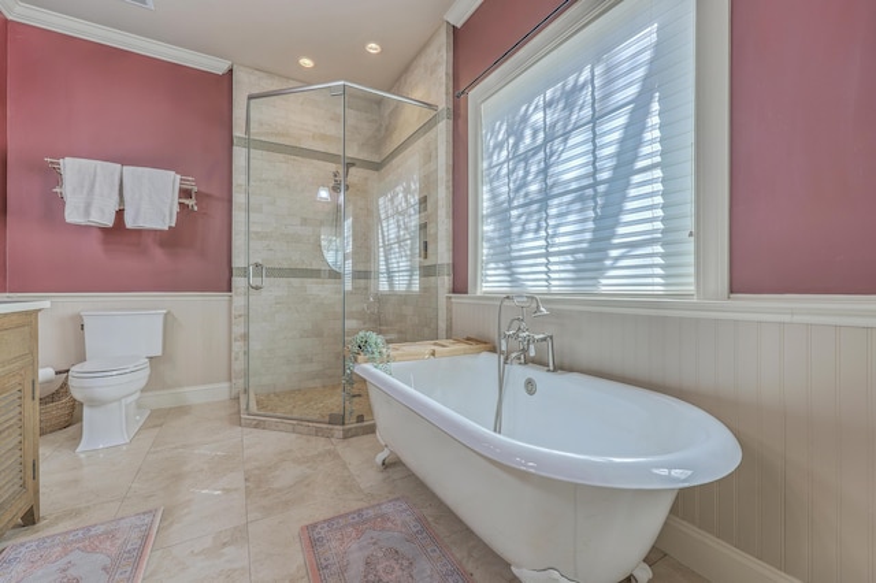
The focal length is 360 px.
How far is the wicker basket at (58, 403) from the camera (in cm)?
235.2
